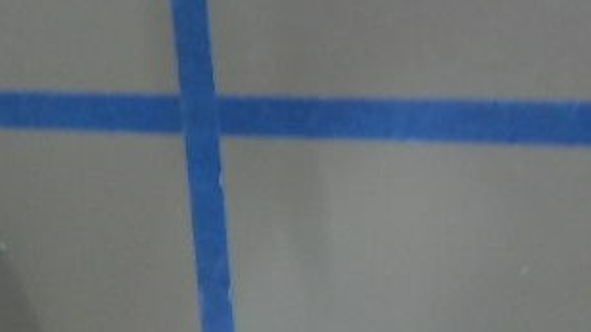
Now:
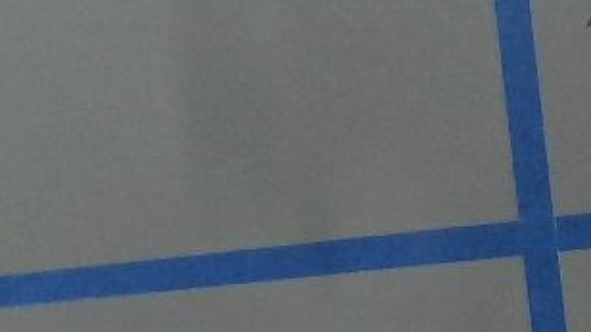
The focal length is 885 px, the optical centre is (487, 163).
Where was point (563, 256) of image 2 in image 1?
out of view
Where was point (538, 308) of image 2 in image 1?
out of view
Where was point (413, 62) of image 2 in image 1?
out of view
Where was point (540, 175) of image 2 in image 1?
out of view
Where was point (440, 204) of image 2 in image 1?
out of view
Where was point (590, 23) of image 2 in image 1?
out of view
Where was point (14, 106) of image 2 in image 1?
out of view
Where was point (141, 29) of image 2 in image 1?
out of view
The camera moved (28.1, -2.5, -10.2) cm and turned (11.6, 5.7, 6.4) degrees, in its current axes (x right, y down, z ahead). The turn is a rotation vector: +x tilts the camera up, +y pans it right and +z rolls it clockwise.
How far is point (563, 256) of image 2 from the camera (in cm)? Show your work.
In image 1: out of view, so can't triangulate
Estimated depth ≈ 25.0 cm
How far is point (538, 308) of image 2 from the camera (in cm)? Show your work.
In image 1: out of view, so can't triangulate
Estimated depth ≈ 25.1 cm
